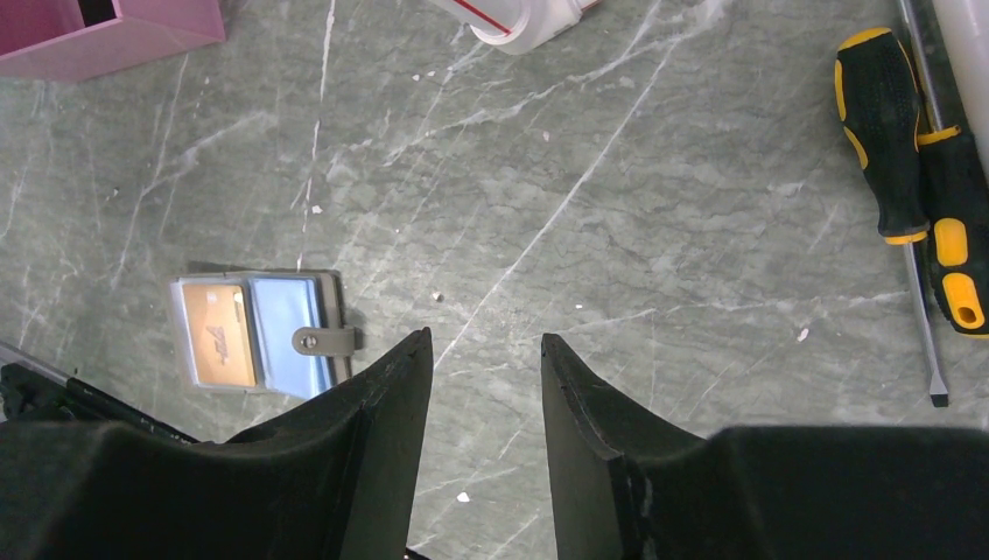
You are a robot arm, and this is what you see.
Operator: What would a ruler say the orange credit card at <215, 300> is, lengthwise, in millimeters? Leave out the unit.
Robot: 84
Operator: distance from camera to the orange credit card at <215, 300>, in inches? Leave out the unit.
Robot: 15.7
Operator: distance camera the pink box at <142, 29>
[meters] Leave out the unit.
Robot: 0.323
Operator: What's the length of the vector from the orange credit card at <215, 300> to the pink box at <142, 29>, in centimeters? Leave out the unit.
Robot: 19.3
